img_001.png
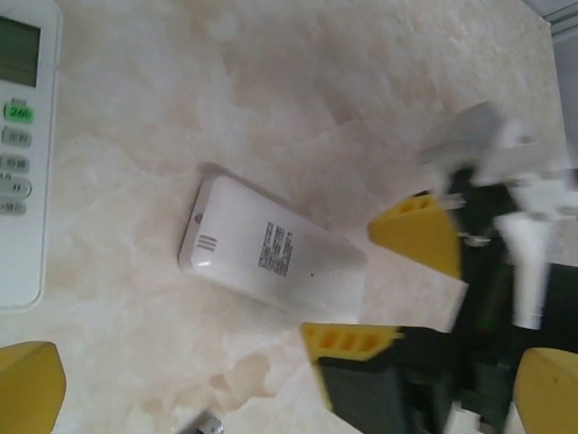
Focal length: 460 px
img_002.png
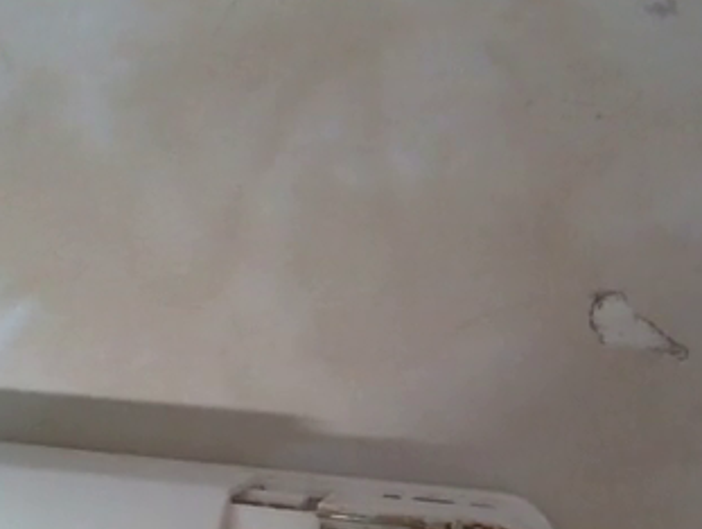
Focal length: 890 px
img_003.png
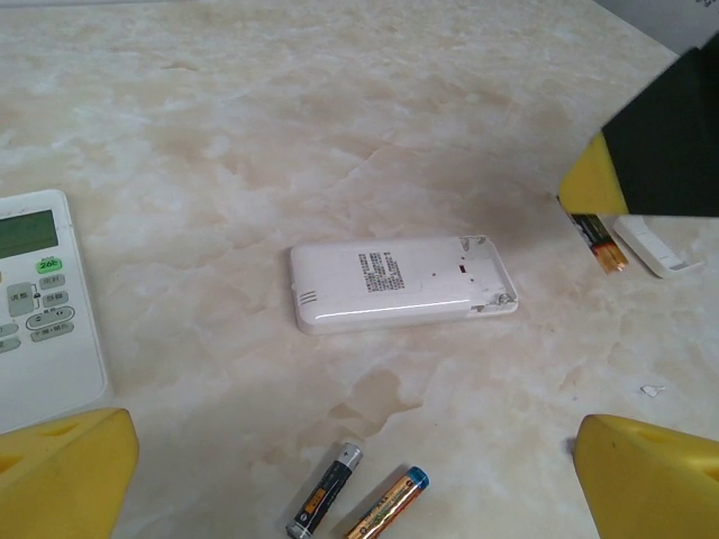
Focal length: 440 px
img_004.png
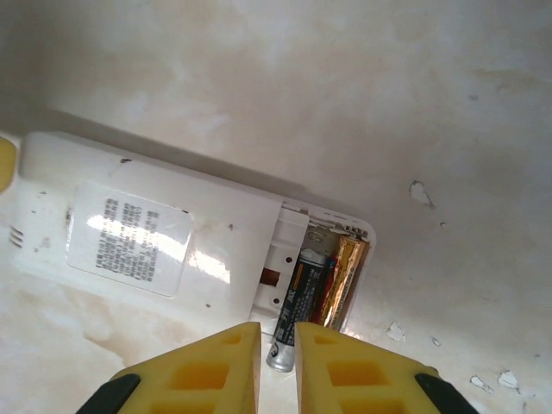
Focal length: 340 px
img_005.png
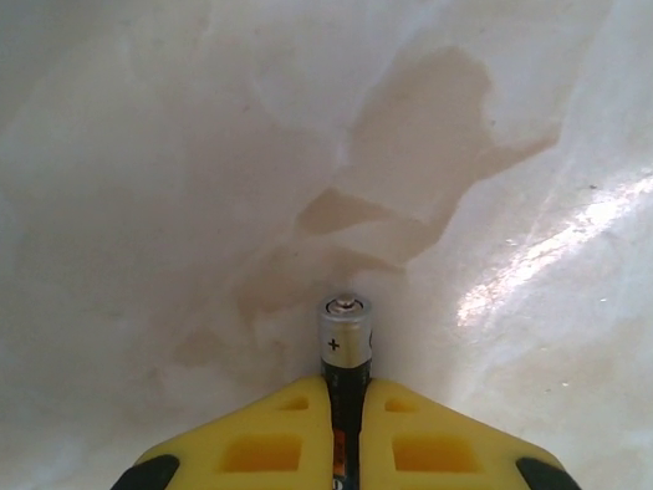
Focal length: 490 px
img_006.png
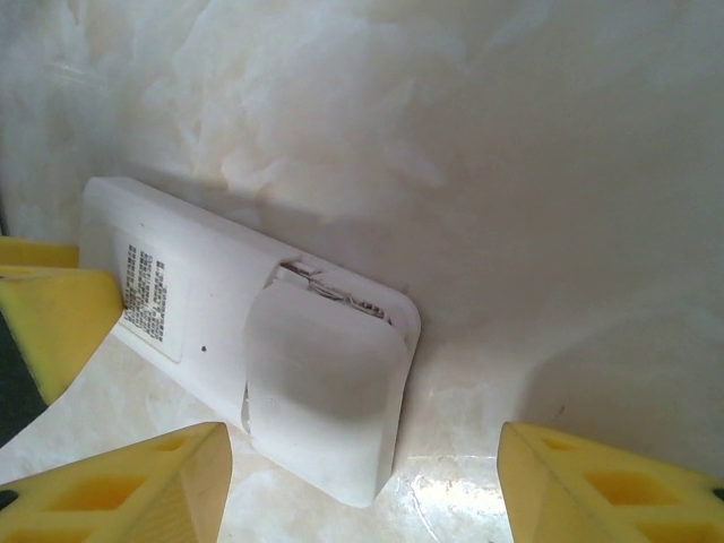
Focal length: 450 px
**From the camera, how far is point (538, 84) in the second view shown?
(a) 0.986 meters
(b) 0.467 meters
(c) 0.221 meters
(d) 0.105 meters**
d

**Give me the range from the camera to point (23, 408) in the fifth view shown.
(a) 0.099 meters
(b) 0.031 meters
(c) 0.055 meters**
a

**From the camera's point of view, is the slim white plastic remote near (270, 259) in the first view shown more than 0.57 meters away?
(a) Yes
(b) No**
b

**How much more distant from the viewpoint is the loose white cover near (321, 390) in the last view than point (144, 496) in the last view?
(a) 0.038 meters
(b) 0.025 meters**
a

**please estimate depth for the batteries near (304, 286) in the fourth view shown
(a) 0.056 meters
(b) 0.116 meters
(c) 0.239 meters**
b

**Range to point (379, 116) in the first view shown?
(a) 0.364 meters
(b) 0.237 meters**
a

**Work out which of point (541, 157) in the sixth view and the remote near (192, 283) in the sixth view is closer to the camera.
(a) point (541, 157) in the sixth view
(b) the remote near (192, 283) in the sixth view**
a

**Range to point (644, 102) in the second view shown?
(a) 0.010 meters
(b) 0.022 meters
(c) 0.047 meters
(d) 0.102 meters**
d

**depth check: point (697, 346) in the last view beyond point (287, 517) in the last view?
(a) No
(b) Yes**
a

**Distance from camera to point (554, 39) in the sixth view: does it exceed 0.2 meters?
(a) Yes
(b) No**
b

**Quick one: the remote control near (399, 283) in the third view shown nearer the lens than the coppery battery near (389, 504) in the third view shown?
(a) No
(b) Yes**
a

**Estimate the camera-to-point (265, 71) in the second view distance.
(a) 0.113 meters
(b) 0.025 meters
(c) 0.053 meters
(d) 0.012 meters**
a

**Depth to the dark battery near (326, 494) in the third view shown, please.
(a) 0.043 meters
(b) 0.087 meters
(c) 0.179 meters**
c

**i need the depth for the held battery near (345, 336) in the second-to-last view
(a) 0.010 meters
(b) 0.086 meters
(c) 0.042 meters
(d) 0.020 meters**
b

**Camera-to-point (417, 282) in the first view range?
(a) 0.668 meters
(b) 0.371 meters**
b

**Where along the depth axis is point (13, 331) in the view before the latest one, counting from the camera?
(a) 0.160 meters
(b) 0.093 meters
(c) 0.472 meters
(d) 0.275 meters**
b

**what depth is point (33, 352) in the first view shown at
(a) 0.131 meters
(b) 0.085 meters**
b

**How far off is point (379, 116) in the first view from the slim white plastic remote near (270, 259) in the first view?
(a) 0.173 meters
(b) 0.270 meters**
a

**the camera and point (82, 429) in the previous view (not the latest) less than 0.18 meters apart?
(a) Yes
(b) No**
a

